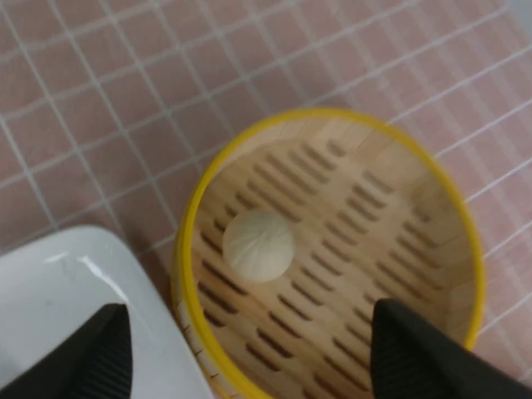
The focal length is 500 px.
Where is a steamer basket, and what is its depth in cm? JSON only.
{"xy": [321, 165], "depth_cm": 41.7}
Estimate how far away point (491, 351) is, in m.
0.421
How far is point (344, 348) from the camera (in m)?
0.373
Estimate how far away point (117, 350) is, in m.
0.104
